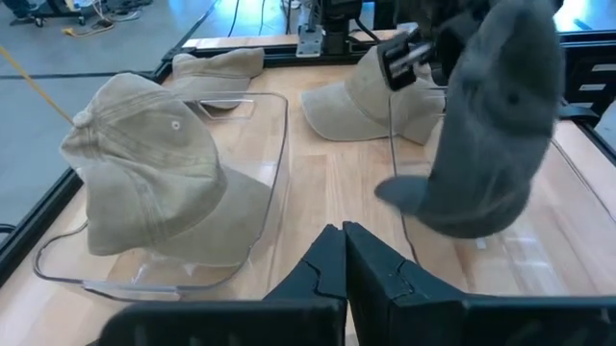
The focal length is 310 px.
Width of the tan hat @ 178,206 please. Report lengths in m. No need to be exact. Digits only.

0.19

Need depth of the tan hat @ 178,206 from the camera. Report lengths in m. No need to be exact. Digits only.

0.26

